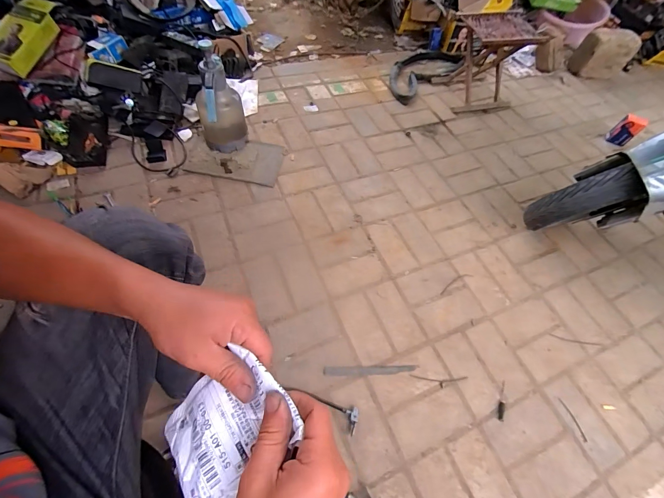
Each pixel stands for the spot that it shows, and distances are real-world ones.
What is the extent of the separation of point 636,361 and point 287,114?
1358 millimetres

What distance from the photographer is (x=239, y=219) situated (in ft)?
3.07

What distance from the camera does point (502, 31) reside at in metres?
1.18

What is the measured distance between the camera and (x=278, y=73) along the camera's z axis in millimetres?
1385

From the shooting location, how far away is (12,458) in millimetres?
267

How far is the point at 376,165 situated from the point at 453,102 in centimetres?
55.5

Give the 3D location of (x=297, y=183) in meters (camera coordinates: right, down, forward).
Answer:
(-0.119, -0.225, 1.035)

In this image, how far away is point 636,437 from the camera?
2.293 feet

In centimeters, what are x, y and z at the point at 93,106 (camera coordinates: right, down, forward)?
(-81.5, -48.8, 103.1)

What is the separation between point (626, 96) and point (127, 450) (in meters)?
2.29

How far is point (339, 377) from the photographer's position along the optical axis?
0.71 metres

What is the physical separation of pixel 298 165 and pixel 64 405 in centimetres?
90.3

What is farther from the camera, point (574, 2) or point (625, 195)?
point (574, 2)

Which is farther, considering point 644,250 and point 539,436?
point 644,250

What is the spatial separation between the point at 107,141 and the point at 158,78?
1.036 feet

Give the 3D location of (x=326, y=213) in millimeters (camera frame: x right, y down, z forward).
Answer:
(-17, -116, 986)

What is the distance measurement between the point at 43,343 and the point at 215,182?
0.76 metres

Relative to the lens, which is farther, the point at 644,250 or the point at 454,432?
the point at 644,250

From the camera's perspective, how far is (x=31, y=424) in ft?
1.00

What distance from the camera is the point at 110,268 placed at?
0.835ft

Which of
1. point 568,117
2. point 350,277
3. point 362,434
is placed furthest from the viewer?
point 568,117

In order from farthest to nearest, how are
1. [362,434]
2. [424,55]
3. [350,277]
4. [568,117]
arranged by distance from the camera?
[424,55], [568,117], [350,277], [362,434]

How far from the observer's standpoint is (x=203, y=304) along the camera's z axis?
0.25 metres
